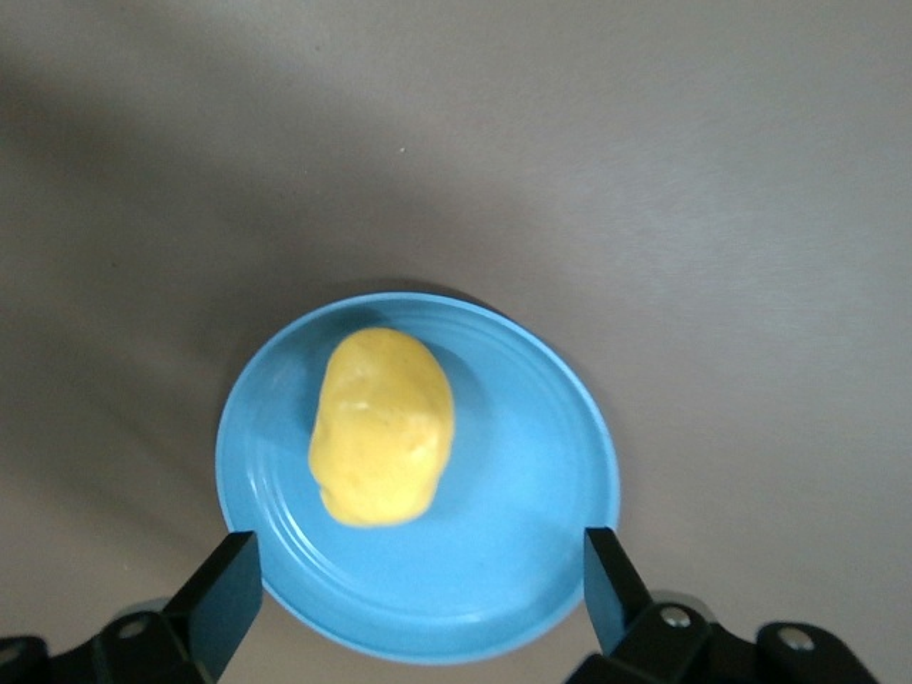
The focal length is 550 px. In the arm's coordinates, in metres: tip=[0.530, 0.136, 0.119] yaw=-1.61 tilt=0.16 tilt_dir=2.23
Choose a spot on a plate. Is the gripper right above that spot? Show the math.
Plate: pixel (540, 472)
Where the gripper would land: (455, 439)
Offset right in the picture: about 0.039 m
Offset up in the picture: about -0.028 m
Picture right, in the arm's axes = (cos(yaw), sin(yaw)) = (cos(-1.61), sin(-1.61)) = (-0.039, -0.999)
Picture up, in the arm's axes = (-sin(yaw), cos(yaw)) = (0.999, -0.039)
Move = offset right * picture right + offset up * picture up = 0.039 * (-0.039, -0.999) + (-0.028) * (0.999, -0.039) = (-0.029, -0.038) m
Goal = tip + move = (0.530, 0.136) + (-0.029, -0.038) = (0.501, 0.098) m
Length of the move = sqrt((-0.029)^2 + (-0.038)^2) = 0.048 m
Lined up (within 0.02 m)? 0.048 >= 0.02, so no
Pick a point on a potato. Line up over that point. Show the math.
Potato: pixel (382, 428)
Where the gripper would land: (455, 439)
Offset right in the picture: about -0.027 m
Offset up in the picture: about 0.011 m
Picture right, in the arm's axes = (cos(yaw), sin(yaw)) = (cos(-1.61), sin(-1.61)) = (-0.039, -0.999)
Picture up, in the arm's axes = (-sin(yaw), cos(yaw)) = (0.999, -0.039)
Move = offset right * picture right + offset up * picture up = -0.027 * (-0.039, -0.999) + 0.011 * (0.999, -0.039) = (0.012, 0.027) m
Goal = tip + move = (0.530, 0.136) + (0.012, 0.027) = (0.542, 0.163) m
Length of the move = sqrt(0.012^2 + 0.027^2) = 0.030 m
Lined up before moving (within 0.02 m)? 0.030 >= 0.02, so no
